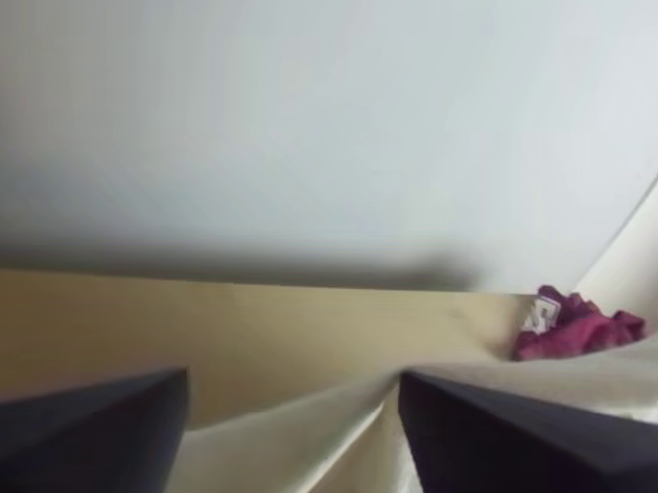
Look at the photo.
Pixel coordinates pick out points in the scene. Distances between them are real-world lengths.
(1) Quick check: how far is pixel (630, 338) from pixel (460, 322)?
Solution: About 30.8 cm
(2) Which is farther from the spot the photo was taken from, pixel (630, 338) or pixel (13, 376)?
Solution: Pixel (630, 338)
(3) the depth at pixel (293, 79)?
Solution: About 48.3 cm
(4) i need the depth for pixel (460, 322)
Solution: About 60.4 cm
(5) Camera-to-pixel (454, 204) range?
Solution: About 71.5 cm
